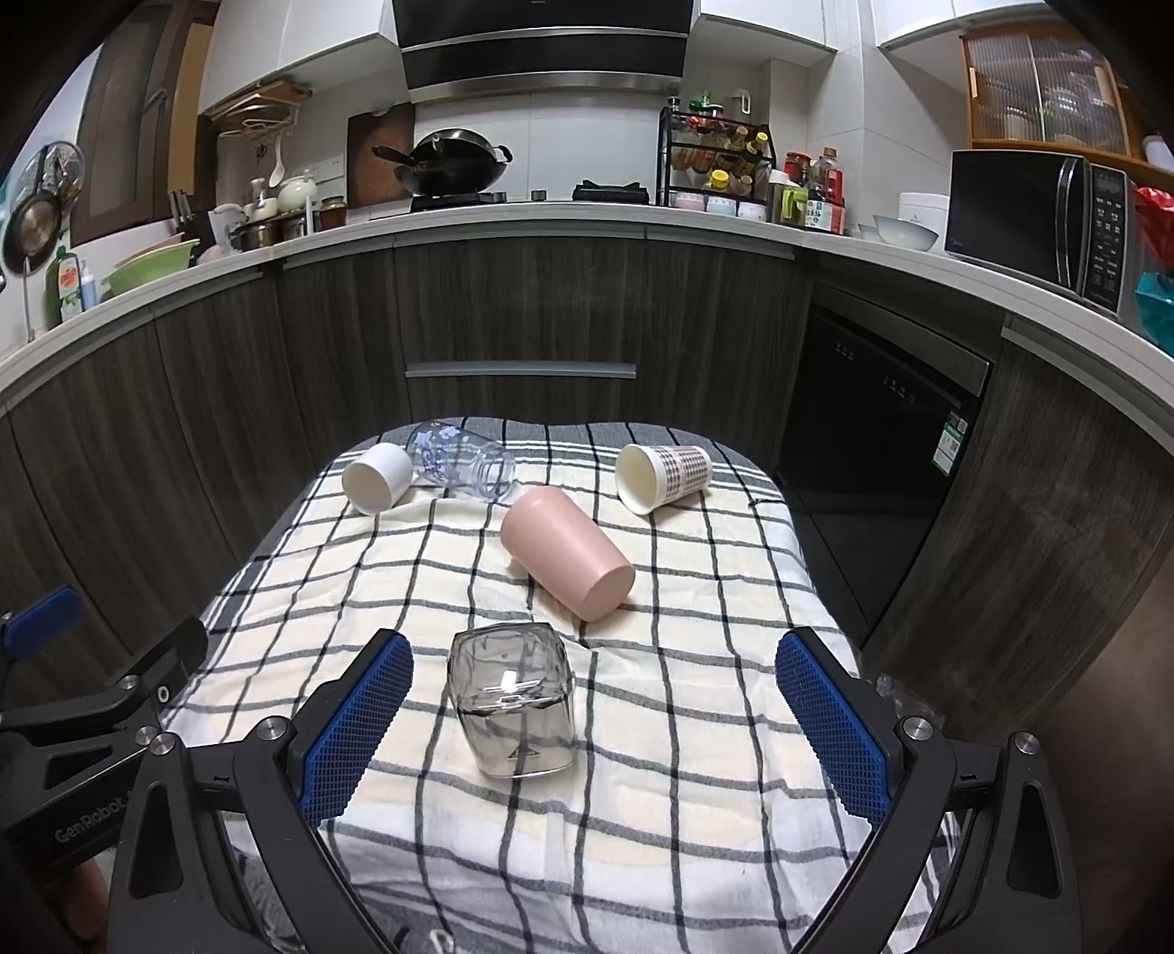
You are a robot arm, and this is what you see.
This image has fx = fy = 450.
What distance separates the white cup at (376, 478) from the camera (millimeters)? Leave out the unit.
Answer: 435
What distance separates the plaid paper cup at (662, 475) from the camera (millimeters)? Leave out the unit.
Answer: 450
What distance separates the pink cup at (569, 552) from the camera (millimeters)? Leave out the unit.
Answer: 350
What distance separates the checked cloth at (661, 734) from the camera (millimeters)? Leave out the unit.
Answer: 276
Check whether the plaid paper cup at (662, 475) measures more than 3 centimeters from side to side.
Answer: yes
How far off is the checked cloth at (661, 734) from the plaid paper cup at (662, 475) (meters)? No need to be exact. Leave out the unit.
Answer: 0.25
